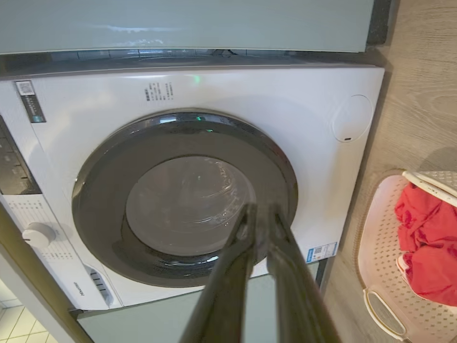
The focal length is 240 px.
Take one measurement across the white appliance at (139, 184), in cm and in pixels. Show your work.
Physical size ≈ 80.6 cm
Edges: (0, 197), (359, 164)
Size in the image = sqrt((359 - 0)^2 + (197 - 164)^2) = 361 px
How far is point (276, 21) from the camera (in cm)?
43.1
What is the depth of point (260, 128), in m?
0.501
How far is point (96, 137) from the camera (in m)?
0.427
